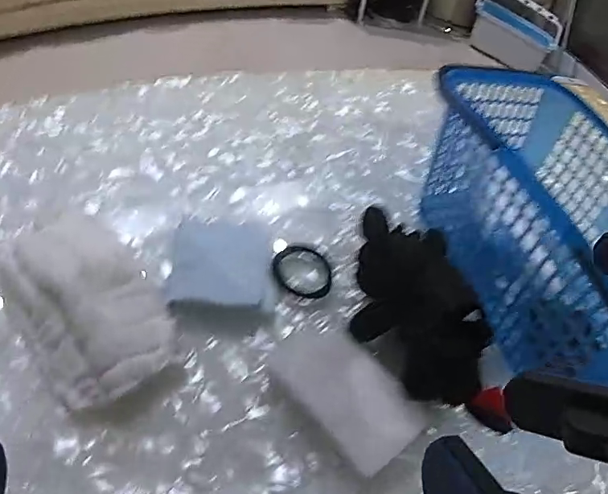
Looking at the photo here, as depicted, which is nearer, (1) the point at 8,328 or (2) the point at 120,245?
(1) the point at 8,328

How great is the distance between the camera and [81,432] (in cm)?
25.4

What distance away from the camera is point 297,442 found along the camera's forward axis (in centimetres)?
28.1

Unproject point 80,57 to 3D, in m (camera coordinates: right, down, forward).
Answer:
(-0.644, -0.590, 1.303)

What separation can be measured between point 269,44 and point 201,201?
127.8 cm

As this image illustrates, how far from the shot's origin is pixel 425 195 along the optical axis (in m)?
0.412

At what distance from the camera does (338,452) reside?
0.926ft

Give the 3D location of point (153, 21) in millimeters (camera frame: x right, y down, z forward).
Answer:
(-480, -784, 1508)

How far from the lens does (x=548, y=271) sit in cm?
29.1

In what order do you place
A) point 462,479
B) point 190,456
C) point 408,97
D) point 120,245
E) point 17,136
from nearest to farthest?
1. point 462,479
2. point 190,456
3. point 120,245
4. point 17,136
5. point 408,97

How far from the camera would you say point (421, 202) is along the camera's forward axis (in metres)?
0.423

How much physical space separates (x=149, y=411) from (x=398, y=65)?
5.156ft

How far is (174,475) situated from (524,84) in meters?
0.411

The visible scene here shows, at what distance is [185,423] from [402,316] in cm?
15.3

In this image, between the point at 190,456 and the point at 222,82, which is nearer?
the point at 190,456

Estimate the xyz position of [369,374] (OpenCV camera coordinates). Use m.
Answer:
(0.044, 0.081, 0.311)

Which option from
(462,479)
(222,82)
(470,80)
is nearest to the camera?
(462,479)

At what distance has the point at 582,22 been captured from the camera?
6.218 ft

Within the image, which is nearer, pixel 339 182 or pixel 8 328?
pixel 8 328

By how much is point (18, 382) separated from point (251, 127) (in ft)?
1.045

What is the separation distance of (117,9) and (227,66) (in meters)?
0.452

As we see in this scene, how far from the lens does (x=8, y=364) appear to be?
0.269 meters

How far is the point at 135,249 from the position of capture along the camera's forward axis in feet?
1.149
